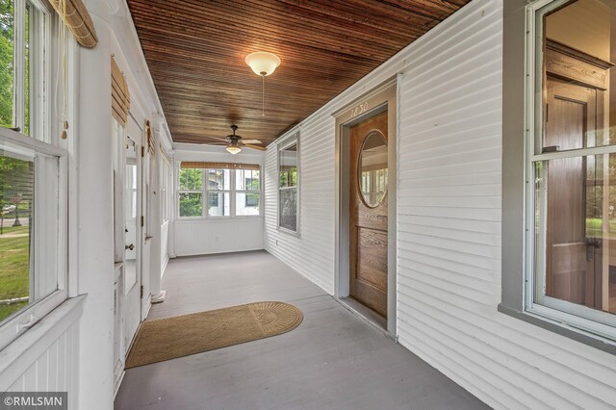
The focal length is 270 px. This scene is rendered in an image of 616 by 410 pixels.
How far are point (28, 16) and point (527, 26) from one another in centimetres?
241

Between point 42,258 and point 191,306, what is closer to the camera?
point 42,258

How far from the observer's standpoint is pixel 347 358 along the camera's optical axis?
2.29 metres

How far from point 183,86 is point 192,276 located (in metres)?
3.11

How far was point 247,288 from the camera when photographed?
13.4ft

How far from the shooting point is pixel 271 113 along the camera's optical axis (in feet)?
13.9

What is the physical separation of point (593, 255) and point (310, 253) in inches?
134

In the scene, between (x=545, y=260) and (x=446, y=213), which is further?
(x=446, y=213)

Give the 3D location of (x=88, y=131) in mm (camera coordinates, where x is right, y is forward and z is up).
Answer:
(-1094, 1355, 366)

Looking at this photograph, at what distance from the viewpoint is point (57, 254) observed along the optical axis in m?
1.23

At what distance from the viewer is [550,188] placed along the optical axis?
5.12 ft

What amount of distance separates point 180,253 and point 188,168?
200 centimetres

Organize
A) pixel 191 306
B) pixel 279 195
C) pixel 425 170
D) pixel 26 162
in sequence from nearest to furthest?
pixel 26 162 → pixel 425 170 → pixel 191 306 → pixel 279 195

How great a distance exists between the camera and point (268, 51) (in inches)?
97.2

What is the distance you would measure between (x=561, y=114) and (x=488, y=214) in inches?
26.7

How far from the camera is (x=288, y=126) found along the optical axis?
16.5ft

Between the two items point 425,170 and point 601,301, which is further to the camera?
point 425,170

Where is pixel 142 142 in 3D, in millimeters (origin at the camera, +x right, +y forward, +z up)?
(-1778, 2936, 669)

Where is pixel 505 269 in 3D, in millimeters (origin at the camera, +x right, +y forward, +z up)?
(1197, 1649, -393)

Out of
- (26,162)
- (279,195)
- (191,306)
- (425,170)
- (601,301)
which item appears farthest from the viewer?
(279,195)

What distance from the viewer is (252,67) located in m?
2.50

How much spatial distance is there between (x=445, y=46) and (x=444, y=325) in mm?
2121

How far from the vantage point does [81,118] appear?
4.39 feet
